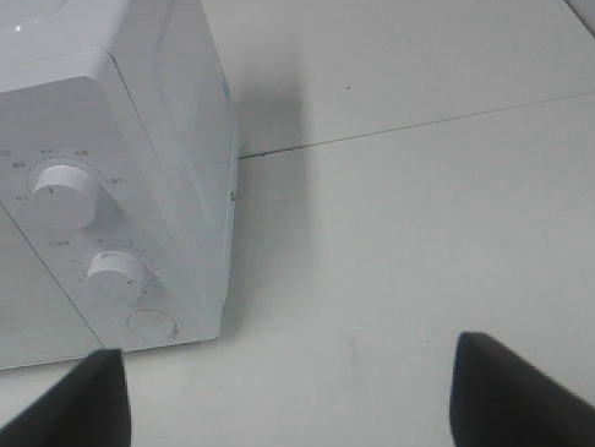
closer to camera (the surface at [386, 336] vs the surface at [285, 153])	the surface at [386, 336]
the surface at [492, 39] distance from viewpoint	0.698 metres
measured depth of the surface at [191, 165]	0.445 metres
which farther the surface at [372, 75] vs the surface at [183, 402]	the surface at [372, 75]
